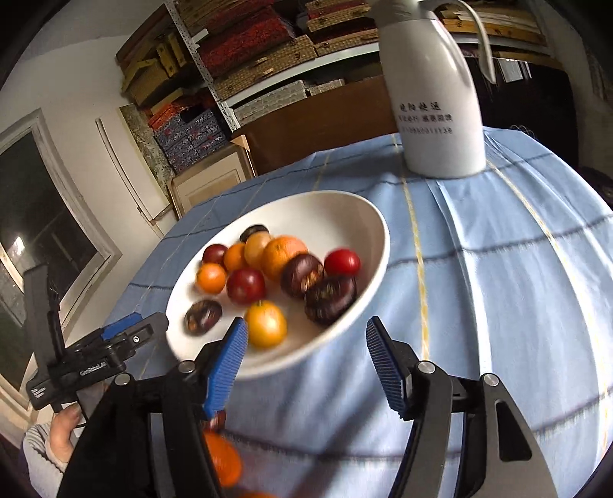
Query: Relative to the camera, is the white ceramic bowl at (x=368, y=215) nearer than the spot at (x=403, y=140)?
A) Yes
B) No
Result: A)
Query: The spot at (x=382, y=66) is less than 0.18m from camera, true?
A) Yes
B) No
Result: B)
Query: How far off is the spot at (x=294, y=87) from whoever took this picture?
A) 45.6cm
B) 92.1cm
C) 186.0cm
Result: B)
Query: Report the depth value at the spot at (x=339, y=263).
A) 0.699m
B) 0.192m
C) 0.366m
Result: B)
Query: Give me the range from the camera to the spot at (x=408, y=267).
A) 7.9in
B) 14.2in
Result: A)
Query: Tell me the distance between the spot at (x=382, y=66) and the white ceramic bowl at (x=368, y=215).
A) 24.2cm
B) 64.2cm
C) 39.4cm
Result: A)
